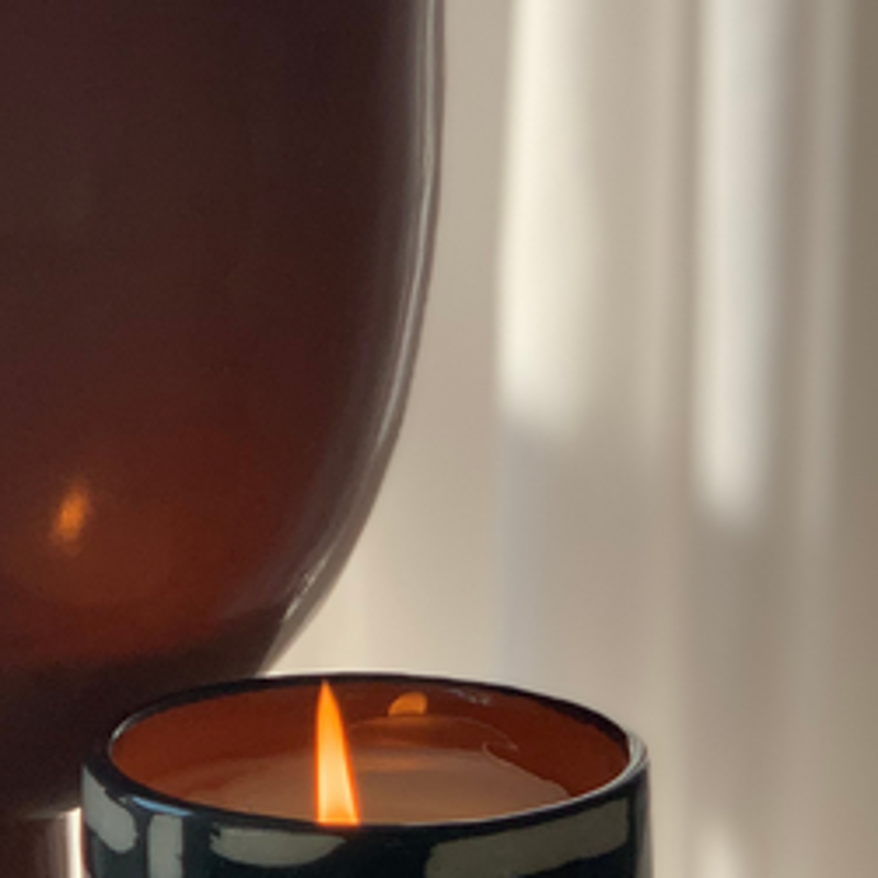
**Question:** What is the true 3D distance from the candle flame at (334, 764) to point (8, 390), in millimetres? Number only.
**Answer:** 75

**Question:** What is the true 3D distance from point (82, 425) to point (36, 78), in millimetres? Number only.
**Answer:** 51

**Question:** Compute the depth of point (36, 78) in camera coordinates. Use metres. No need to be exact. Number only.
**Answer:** 0.50

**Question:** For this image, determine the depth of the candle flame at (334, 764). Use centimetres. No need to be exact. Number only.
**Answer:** 53

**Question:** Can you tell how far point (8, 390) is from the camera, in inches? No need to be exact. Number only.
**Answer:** 20

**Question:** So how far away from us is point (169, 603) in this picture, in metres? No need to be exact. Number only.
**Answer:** 0.55

